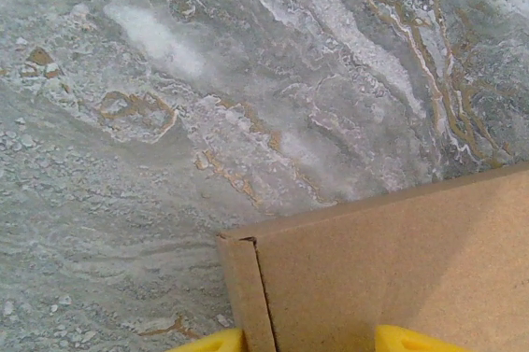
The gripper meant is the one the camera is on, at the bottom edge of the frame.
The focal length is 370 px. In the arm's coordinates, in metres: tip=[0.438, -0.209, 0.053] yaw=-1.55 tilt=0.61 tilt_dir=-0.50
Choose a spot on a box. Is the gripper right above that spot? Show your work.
Box: at (421, 257)
Spot straight below the gripper: (308, 348)
Gap right in the picture ≈ 0.029 m
Gap up in the picture ≈ 0.022 m
Picture right, in the arm's axes = (cos(yaw), sin(yaw)) = (cos(-1.55), sin(-1.55)) = (0.021, -1.000)
Picture up, in the arm's axes = (-sin(yaw), cos(yaw)) = (1.000, 0.021)
Move = gap right × picture right + gap up × picture up = 0.029 × (0.021, -1.000) + 0.022 × (1.000, 0.021) = (0.023, -0.029) m
Target = tip + move = (0.438, -0.209) + (0.023, -0.029) = (0.461, -0.238) m
Length of the move = √(0.023² + (-0.029)²) = 0.037 m
Lined up (within 0.02 m)? 0.037 ≥ 0.02, so no
